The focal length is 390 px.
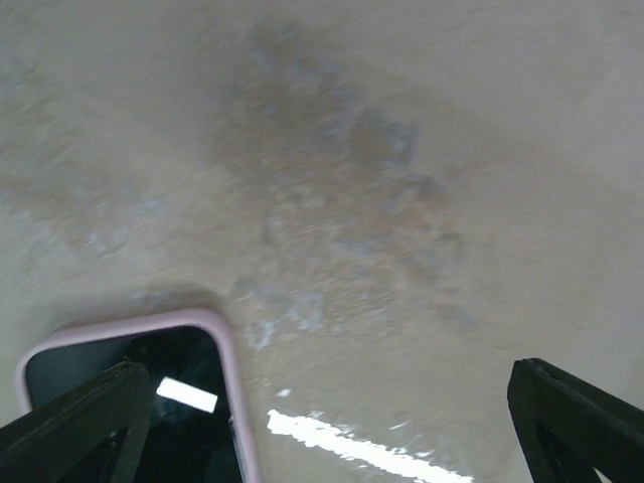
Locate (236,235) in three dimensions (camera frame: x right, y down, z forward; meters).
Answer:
(-0.033, -0.003, 0.149)

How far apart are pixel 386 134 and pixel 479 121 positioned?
37 millimetres

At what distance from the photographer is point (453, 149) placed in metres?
0.15

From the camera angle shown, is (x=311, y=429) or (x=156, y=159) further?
(x=311, y=429)

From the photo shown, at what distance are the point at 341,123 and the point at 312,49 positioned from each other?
0.03m

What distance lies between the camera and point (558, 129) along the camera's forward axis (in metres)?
0.16

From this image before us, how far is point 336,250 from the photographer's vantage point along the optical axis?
0.15 metres

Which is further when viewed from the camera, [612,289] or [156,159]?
[612,289]

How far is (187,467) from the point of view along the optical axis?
152mm

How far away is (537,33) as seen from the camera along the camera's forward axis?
0.495 feet

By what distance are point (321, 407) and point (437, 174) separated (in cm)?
10.5

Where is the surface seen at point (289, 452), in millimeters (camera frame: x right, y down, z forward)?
(-14, 87, 163)

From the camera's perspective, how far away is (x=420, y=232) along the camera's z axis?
156 millimetres

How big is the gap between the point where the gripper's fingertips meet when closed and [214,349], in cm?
6.6

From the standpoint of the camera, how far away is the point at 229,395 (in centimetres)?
15.1

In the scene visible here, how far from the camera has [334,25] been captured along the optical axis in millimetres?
143

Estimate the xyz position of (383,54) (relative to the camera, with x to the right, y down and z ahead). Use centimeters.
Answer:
(2.3, -7.0, 14.6)

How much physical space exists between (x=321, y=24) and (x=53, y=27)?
9.2 cm

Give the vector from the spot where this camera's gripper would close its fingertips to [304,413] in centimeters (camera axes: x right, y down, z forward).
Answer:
(-0.9, 3.6, 6.6)

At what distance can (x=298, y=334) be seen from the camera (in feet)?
0.51

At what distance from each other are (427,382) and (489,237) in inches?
2.59

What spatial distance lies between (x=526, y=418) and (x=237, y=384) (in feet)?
0.34

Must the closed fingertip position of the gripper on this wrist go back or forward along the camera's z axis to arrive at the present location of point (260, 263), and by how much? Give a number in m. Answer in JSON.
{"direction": "forward", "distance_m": 0.056}

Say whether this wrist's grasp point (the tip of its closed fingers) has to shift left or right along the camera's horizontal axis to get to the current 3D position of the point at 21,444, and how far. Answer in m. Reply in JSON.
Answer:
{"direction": "left", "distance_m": 0.047}
